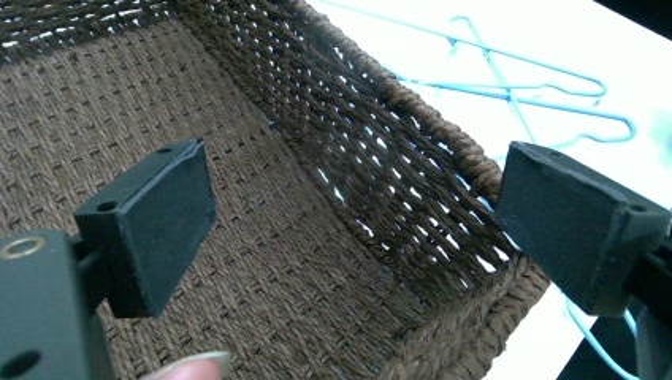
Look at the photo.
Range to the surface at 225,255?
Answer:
21.5 cm
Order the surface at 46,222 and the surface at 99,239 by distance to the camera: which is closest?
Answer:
The surface at 99,239
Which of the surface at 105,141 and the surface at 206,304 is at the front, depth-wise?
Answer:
The surface at 206,304
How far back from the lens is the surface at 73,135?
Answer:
24.8 cm
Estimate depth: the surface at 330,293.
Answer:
21.1 cm
